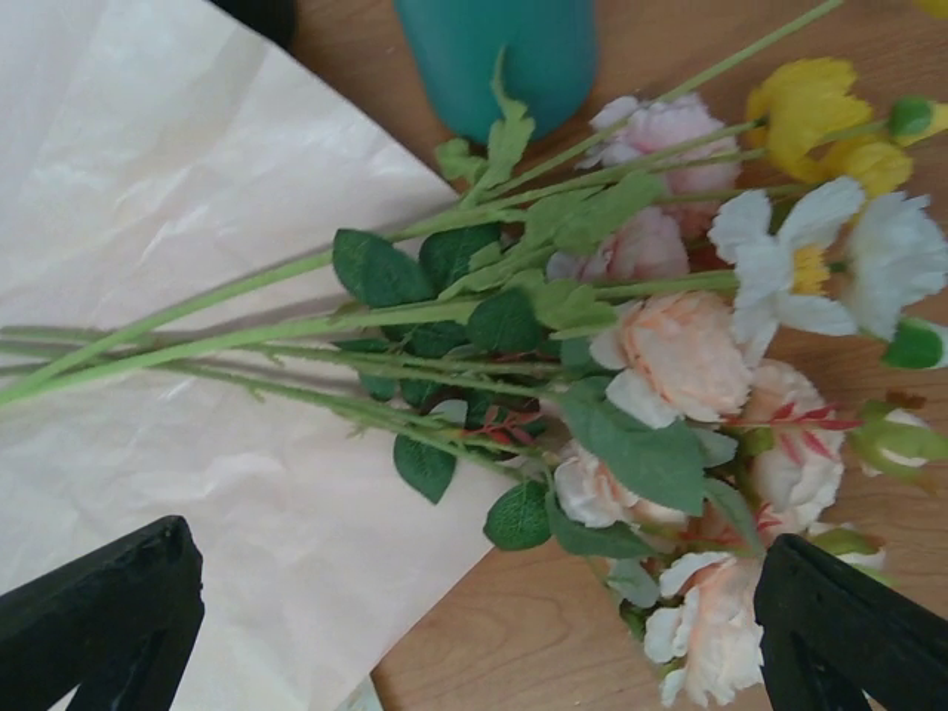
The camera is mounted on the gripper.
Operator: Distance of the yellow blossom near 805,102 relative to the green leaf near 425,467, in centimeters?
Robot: About 23.3 cm apart.
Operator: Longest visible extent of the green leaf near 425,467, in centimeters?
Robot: My estimate is 3.1 cm.
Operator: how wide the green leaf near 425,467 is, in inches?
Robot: About 0.9 in across.
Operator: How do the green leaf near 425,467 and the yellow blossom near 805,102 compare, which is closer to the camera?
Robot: That would be the yellow blossom.
